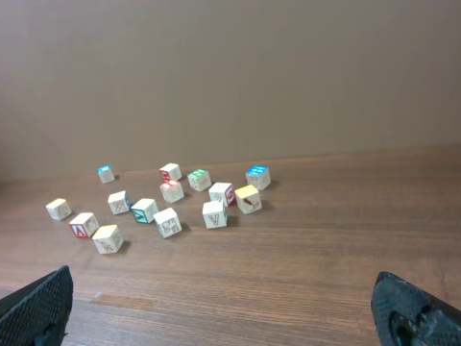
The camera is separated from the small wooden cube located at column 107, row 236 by 45.0 centimetres.
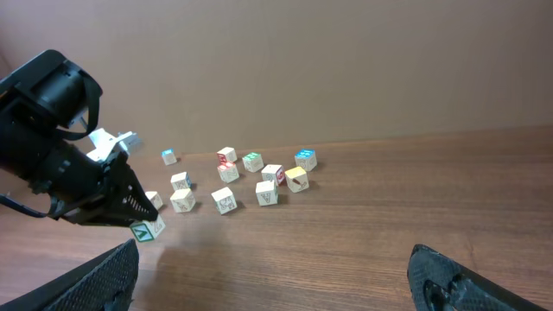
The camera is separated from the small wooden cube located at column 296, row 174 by 47.1 centimetres.
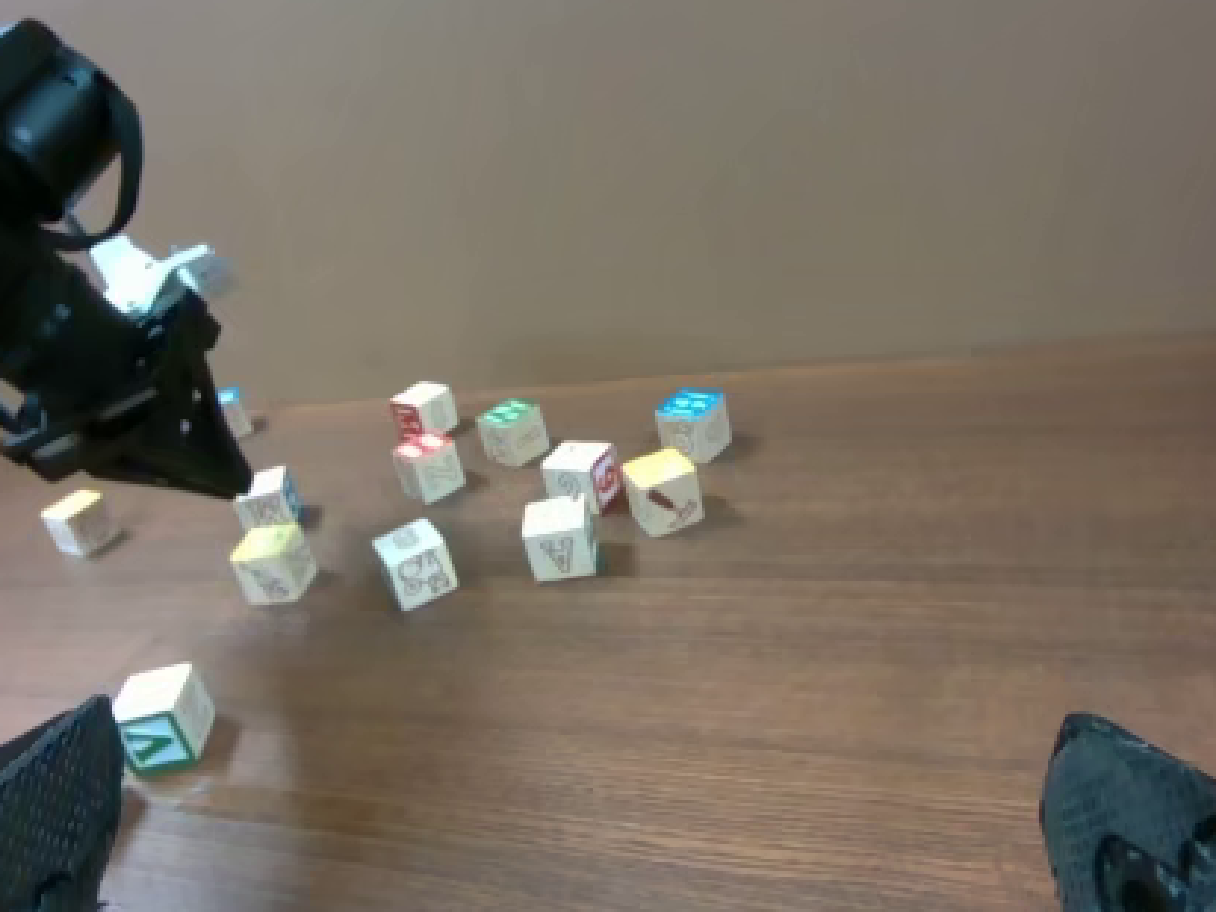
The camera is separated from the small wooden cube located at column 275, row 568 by 48.9 centimetres.
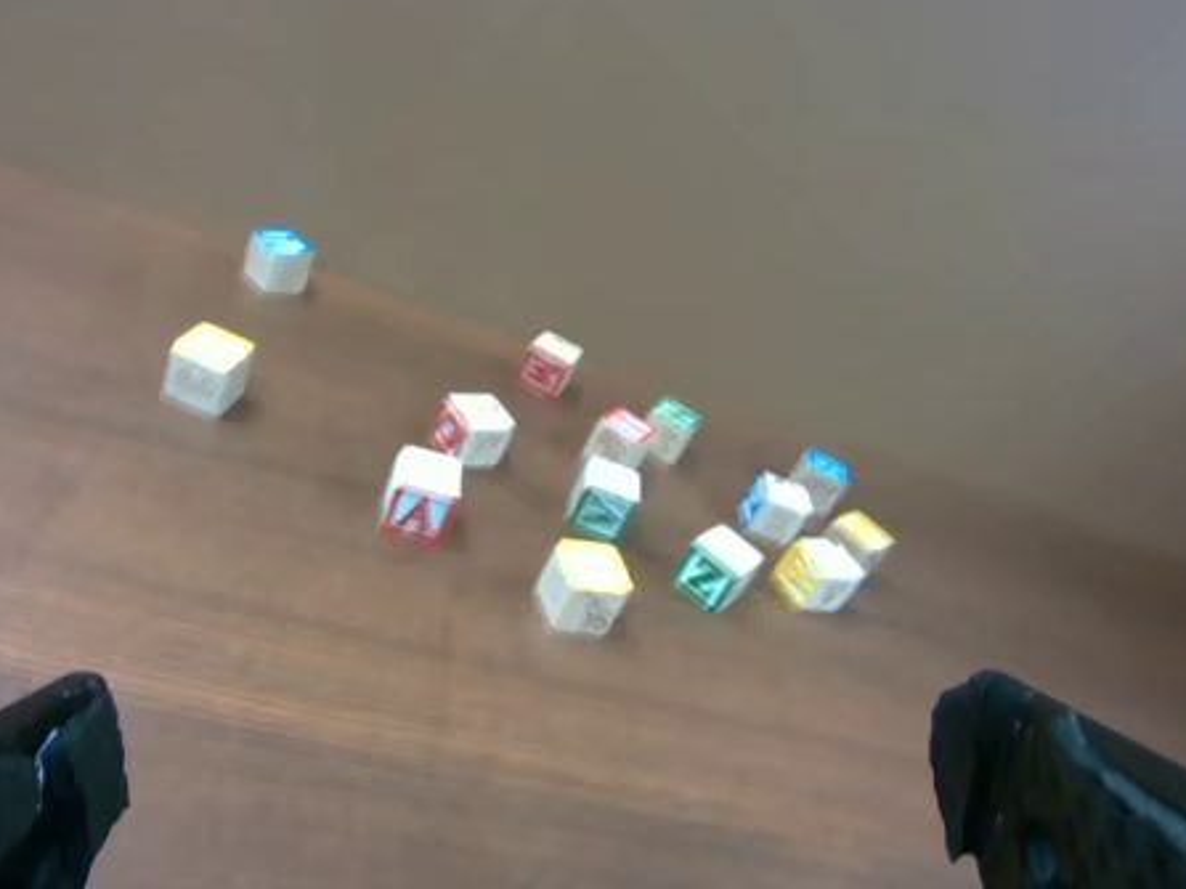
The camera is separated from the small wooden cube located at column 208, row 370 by 40.4 centimetres.
